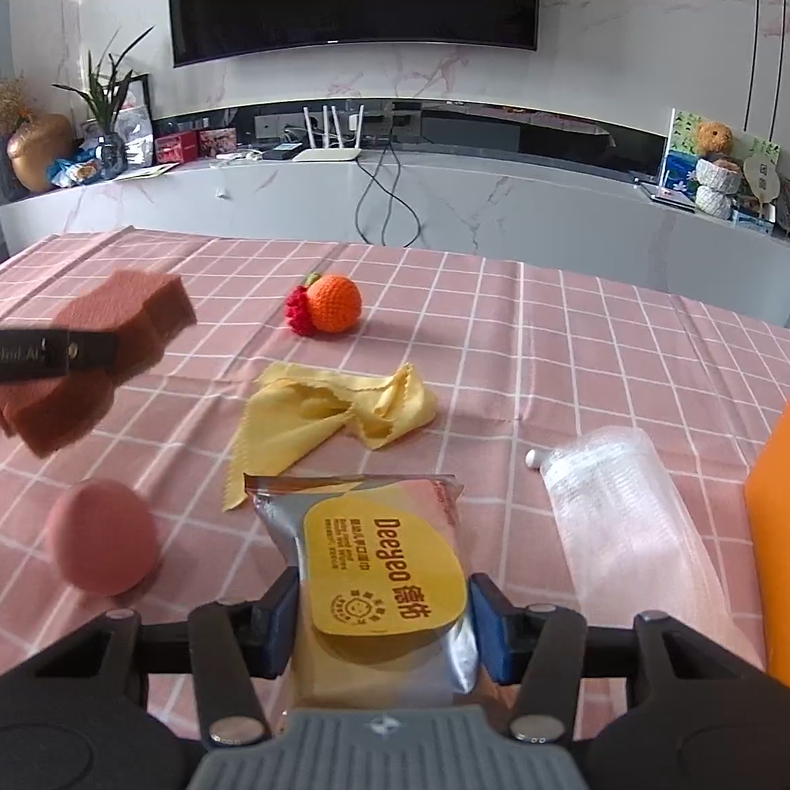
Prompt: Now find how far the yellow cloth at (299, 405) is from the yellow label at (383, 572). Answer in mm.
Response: around 166 mm

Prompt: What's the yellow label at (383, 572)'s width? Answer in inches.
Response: around 1.7 in

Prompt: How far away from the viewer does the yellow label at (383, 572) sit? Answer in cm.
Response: around 14.1 cm

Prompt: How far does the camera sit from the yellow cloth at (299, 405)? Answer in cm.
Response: around 28.7 cm

